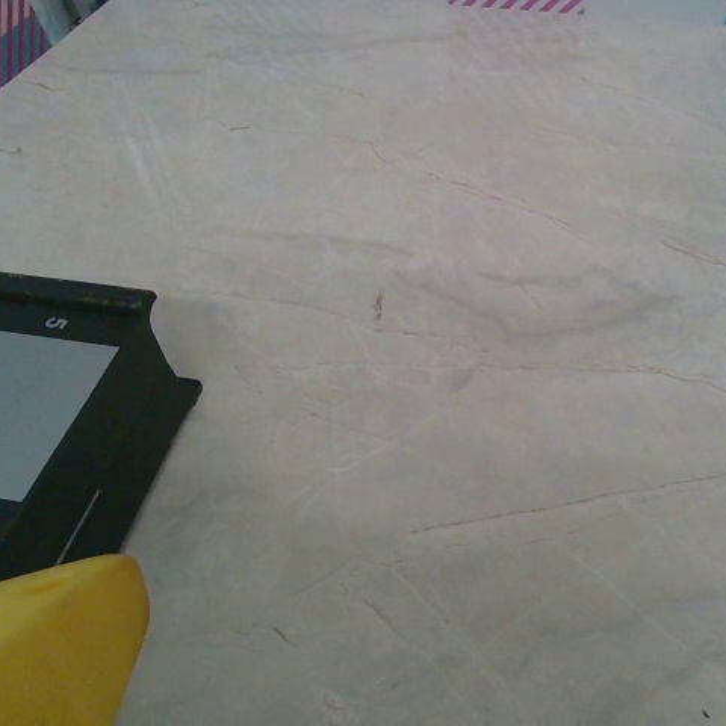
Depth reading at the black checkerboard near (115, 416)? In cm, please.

Roughly 14.4 centimetres

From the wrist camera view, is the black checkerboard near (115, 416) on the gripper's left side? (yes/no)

Yes

